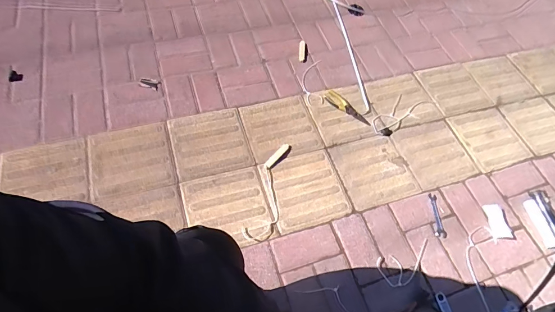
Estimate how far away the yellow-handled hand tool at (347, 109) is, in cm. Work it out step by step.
Opposite edges: (323, 94), (370, 123)
Physical span across the view: about 20.6 cm
Span in the image = sqrt((370 - 323)^2 + (123 - 94)^2) = 55 px
Focal length: about 330 px
Distance from the camera = focal length * physical span / span in the image = 330 * 20.6 / 55 = 123.6 cm
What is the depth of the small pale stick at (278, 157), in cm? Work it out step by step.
Opposite edges: (265, 168), (289, 144)
Physical span across the view: about 11.3 cm
Span in the image = sqrt((289 - 265)^2 + (168 - 144)^2) = 34 px
Distance from the camera = focal length * physical span / span in the image = 330 * 11.3 / 34 = 109.7 cm
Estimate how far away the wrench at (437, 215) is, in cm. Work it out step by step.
Opposite edges: (429, 193), (441, 238)
Physical span across the view: about 14.8 cm
Span in the image = sqrt((441 - 429)^2 + (238 - 193)^2) = 47 px
Distance from the camera = focal length * physical span / span in the image = 330 * 14.8 / 47 = 103.9 cm
